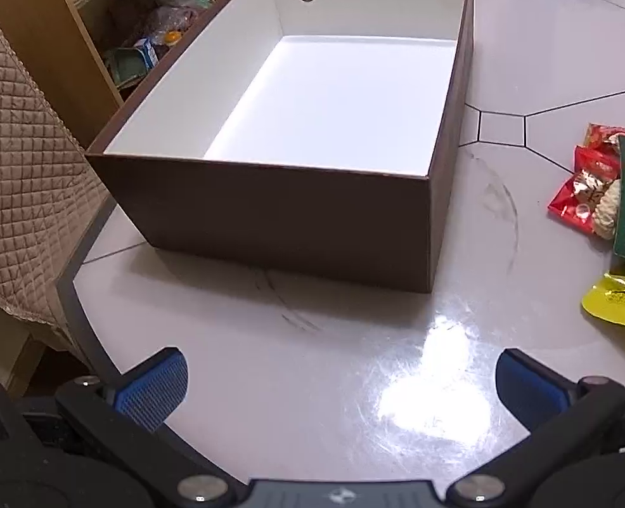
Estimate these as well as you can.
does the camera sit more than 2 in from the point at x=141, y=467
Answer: Yes.
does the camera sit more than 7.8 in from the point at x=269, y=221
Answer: Yes.
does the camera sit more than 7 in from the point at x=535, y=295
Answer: Yes.
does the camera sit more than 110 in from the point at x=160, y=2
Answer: No.
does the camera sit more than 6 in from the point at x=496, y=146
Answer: Yes.
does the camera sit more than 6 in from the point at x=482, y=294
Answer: Yes.
